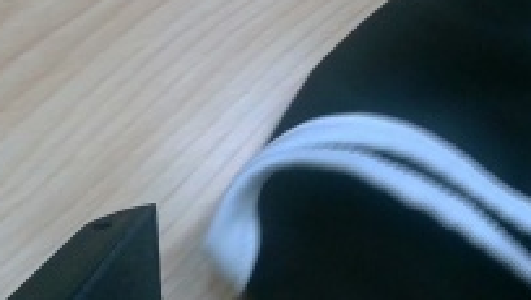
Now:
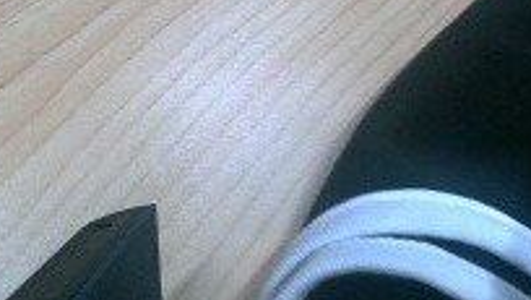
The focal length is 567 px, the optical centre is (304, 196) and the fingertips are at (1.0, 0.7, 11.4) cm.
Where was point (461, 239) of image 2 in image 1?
[404, 152]
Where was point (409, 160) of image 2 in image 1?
[355, 96]
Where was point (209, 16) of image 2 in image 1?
[193, 1]
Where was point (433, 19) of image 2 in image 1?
out of view
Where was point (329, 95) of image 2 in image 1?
[292, 59]
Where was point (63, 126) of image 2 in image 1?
[69, 81]
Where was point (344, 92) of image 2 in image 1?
[306, 57]
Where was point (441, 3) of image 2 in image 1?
out of view
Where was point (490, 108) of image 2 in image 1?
[427, 63]
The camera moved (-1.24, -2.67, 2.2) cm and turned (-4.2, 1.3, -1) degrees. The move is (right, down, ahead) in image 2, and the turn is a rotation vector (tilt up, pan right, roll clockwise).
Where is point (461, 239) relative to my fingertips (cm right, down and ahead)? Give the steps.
Match in image 1: (404, 152)
Lens distortion: small
Without the rotation = (404, 152) rotated by (4.2, -1.3, 1) degrees = (393, 112)
Disparity in y = 112 − 239 = -127 px
Pixels from centre = 112 − 196 = -84 px
Depth = (focal length × move down − pixels from centre × move ahead) ÷ disparity = (567 × (-2.67) − (-84) × 2.2) ÷ (-127) = (-1513.89 − (-184.8)) ÷ (-127) = -1329.09 ÷ (-127) = 10.5 cm
Right of the camera = (x − centre x) × depth ÷ focal length = (461 − 304) × 10.5 ÷ 567 = 2.9 cm
Down from the camera = (y − centre y) × depth ÷ focal length = (239 − 196) × 10.5 ÷ 567 = 0.8 cm
Offset = (right, down, depth) − fingertips = (2.9, 0.8, 10.5) − (1.0, 0.7, 11.4) = (1.9, 0.1, -0.9) cm
Between the fingers? yes
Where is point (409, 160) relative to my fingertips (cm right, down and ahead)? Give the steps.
Match in image 1: (355, 96)
Lens distortion: small
Without the rotation = (355, 96) rotated by (4.2, -1.3, 1) degrees = (345, 54)
Disparity in y = 54 − 160 = -106 px
Pixels from centre = 54 − 196 = -142 px
Depth = (focal length × move down − pixels from centre × move ahead) ÷ disparity = (567 × (-2.67) − (-142) × 2.2) ÷ (-106) = (-1513.89 − (-312.4)) ÷ (-106) = -1201.49 ÷ (-106) = 11.3 cm
Right of the camera = (x − centre x) × depth ÷ focal length = (409 − 304) × 11.3 ÷ 567 = 2.1 cm
Down from the camera = (y − centre y) × depth ÷ focal length = (160 − 196) × 11.3 ÷ 567 = -0.7 cm
Offset = (right, down, depth) − fingertips = (2.1, -0.7, 11.3) − (1.0, 0.7, 11.4) = (1.1, -1.4, -0.1) cm
Between the fingers? maybe
